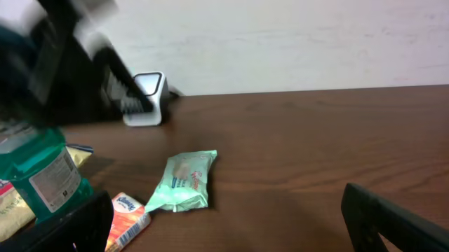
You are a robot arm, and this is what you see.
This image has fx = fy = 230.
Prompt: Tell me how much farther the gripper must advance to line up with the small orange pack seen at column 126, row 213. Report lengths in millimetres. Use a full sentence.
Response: The remaining forward travel before the fingers are even with the small orange pack seen at column 126, row 213 is 130 millimetres.

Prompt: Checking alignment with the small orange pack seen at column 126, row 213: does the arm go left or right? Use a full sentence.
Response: To center on the small orange pack seen at column 126, row 213, the arm must translate left.

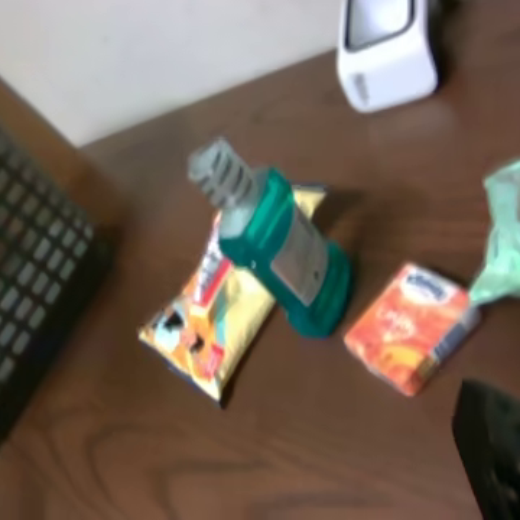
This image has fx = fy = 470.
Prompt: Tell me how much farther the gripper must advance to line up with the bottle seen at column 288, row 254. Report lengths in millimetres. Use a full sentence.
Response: The remaining forward travel before the fingers are even with the bottle seen at column 288, row 254 is 222 millimetres.

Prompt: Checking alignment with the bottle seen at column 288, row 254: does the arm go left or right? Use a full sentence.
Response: To center on the bottle seen at column 288, row 254, the arm must translate right.

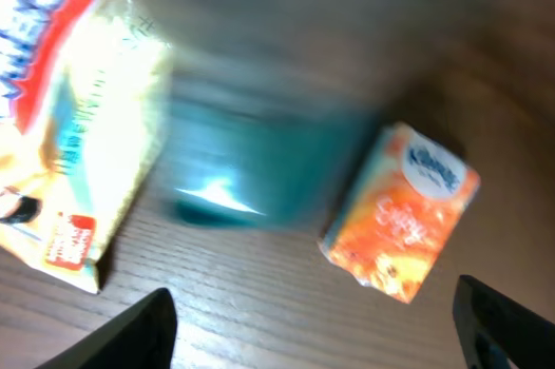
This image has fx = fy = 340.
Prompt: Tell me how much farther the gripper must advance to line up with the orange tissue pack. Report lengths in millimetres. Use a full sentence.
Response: The remaining forward travel before the fingers are even with the orange tissue pack is 75 millimetres.

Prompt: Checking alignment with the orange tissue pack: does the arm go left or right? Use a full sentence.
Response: To center on the orange tissue pack, the arm must translate right.

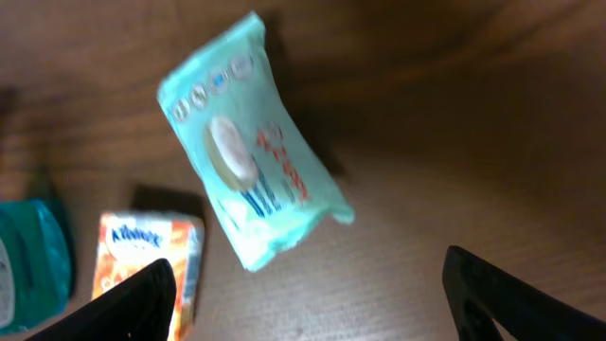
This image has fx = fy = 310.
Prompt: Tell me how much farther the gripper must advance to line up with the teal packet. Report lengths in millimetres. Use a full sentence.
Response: The remaining forward travel before the fingers are even with the teal packet is 75 millimetres.

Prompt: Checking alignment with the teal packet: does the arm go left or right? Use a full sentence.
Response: To center on the teal packet, the arm must translate left.

